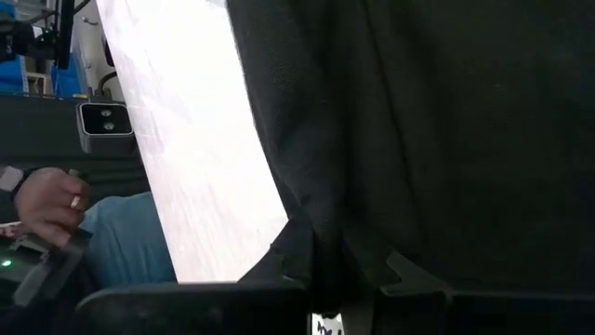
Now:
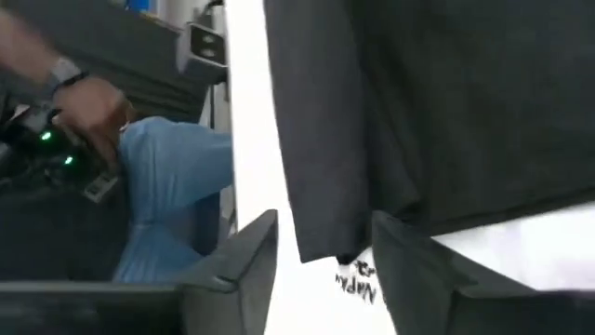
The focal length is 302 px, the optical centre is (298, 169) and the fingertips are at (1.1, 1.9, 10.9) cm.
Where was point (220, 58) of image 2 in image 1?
[122, 128]
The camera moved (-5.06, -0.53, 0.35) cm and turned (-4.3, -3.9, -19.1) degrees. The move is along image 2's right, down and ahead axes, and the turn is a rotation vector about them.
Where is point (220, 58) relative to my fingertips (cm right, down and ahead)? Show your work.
In image 1: (122, 128)
Lens distortion: small
With the camera's turn undone = (122, 128) rotated by (4.3, 3.9, 19.1) degrees = (171, 55)
Shift in x = 171 - 220 = -49 px
Pixels from centre = 171 - 298 = -127 px
Depth = (focal length · move right - pixels from centre · move ahead) / shift = (302 · (-5.06) - (-127) · 0.35) / (-49) = (-1528.12 - (-44.45)) / (-49) = -1483.67 / (-49) = 30.3 cm
Right of the camera = (x - centre x) · depth / focal length = (220 - 298) · 30.3 / 302 = -7.8 cm
Down from the camera = (y - centre y) · depth / focal length = (58 - 169) · 30.3 / 302 = -11.1 cm
From the fingertips = (right, down, depth) - fingertips = (-7.8, -11.1, 30.3) - (1.1, 1.9, 10.9) = (-8.9, -13.0, 19.4) cm
Would the fingertips close on that exact spot? no
